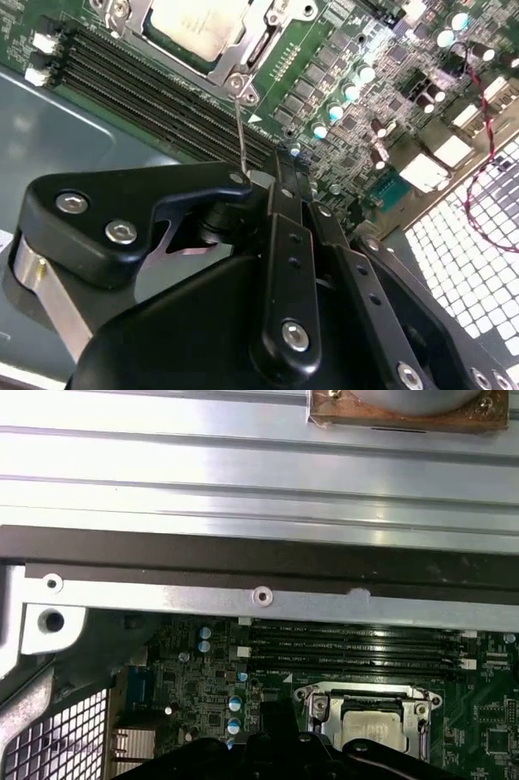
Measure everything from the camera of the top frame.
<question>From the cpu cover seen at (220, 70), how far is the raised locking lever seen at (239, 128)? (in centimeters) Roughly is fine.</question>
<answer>Close to 4 cm.</answer>
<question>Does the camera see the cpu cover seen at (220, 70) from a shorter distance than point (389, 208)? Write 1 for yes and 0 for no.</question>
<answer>1</answer>
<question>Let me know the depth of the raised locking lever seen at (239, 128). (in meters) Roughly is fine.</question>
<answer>Somewhere near 0.21 m.</answer>
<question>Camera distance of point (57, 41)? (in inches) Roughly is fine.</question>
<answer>I'd estimate 7 in.</answer>
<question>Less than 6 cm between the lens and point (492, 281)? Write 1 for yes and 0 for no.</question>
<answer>0</answer>
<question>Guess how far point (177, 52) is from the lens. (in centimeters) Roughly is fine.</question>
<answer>The camera is 18 cm from point (177, 52).</answer>
